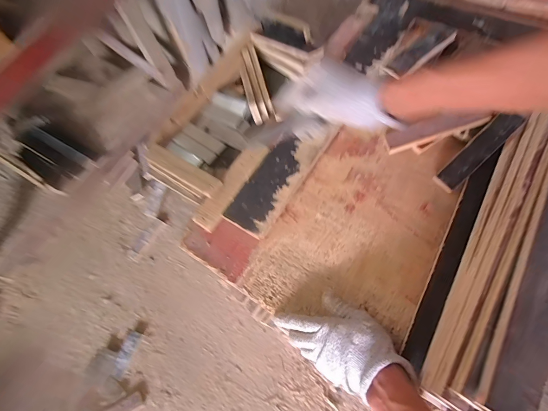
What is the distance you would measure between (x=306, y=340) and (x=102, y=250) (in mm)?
1159

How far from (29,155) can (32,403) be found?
1021mm

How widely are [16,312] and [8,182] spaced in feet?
1.79

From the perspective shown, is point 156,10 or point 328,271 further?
point 156,10

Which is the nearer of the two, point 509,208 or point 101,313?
point 509,208

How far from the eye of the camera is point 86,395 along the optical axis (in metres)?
1.07

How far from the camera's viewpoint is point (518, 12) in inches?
27.64

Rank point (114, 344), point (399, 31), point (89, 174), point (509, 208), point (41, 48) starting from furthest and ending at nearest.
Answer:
point (89, 174) → point (114, 344) → point (41, 48) → point (399, 31) → point (509, 208)

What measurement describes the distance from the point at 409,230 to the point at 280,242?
0.699 feet

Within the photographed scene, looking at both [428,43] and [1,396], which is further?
[1,396]

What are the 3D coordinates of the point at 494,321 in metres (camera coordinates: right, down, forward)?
(0.271, 0.142, 0.381)

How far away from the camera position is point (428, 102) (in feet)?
1.08

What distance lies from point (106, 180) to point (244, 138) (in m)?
0.96

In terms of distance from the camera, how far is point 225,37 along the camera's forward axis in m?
1.17

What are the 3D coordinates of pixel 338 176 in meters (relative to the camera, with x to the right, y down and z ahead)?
(0.119, -0.053, 0.570)

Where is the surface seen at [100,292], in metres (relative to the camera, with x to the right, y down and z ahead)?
(-0.689, 0.348, 1.233)

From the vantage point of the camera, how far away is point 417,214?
0.52 m

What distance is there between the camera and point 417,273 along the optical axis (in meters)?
0.48

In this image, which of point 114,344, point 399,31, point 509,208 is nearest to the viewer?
point 509,208

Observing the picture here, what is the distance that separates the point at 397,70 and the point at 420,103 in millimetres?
294

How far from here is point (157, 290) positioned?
3.974ft

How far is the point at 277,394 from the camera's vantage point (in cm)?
102.1

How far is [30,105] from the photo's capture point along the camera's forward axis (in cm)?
150.6
